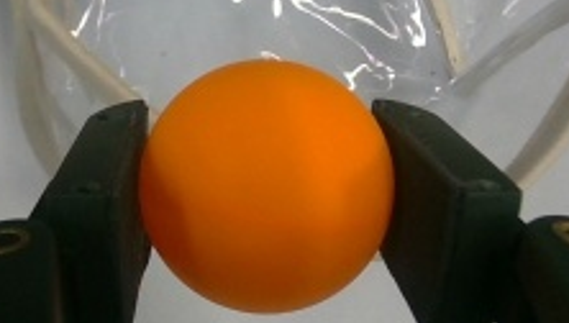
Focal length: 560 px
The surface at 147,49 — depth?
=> Approximately 32.8 centimeters
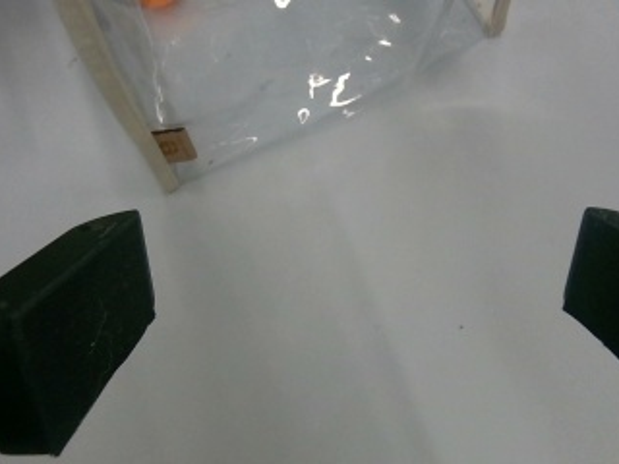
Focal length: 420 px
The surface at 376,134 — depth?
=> Approximately 27.1 centimeters
